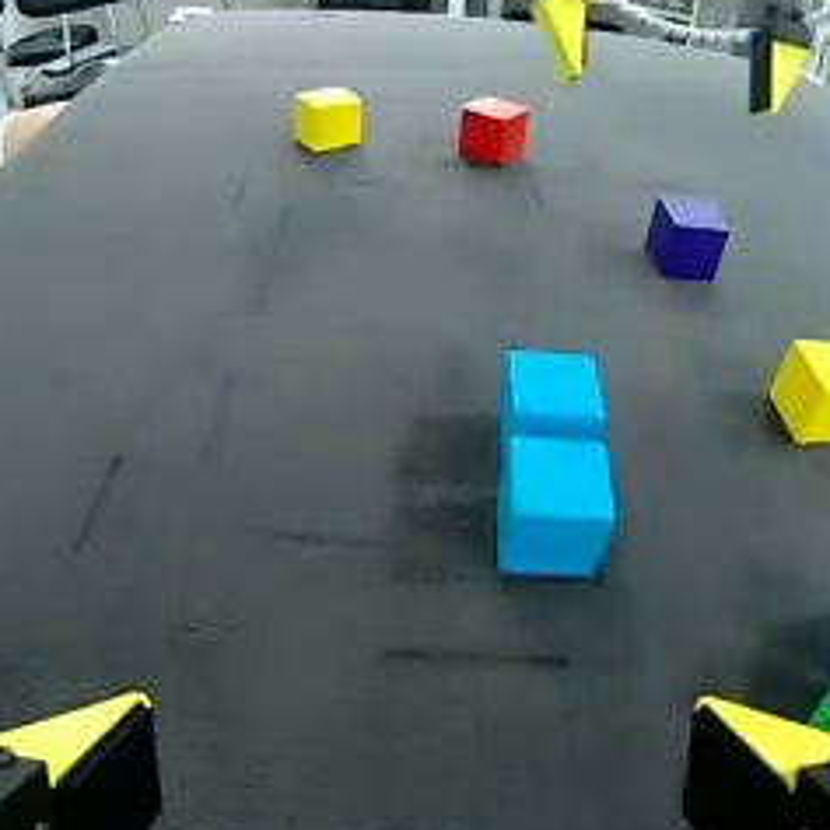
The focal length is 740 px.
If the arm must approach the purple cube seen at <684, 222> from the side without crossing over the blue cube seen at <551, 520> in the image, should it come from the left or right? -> Right.
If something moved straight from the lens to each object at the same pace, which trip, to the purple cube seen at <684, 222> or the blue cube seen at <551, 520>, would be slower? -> The purple cube.
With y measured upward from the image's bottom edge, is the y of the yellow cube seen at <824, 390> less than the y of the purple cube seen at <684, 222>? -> Yes.
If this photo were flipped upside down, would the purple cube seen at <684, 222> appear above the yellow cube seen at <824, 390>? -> No.
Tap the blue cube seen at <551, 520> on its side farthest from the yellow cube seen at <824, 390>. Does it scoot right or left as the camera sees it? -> Right.
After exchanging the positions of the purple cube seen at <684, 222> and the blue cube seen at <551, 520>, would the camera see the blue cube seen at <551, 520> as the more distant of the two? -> Yes.
